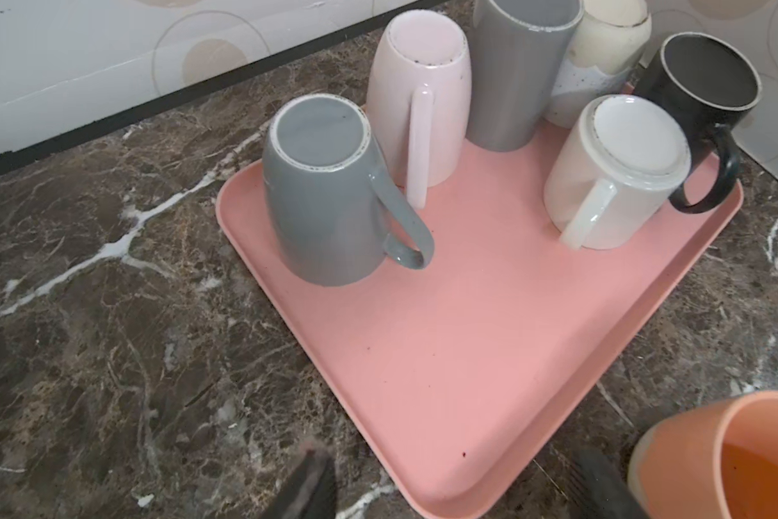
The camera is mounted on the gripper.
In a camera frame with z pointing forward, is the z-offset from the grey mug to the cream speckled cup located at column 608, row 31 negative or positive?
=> positive
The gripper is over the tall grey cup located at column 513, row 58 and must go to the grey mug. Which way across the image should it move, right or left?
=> left
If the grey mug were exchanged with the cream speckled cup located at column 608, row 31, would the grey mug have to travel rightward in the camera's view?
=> yes
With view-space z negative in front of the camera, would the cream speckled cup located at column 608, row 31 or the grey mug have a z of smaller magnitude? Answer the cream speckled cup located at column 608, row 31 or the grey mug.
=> the grey mug
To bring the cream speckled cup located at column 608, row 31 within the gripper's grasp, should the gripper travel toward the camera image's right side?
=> yes
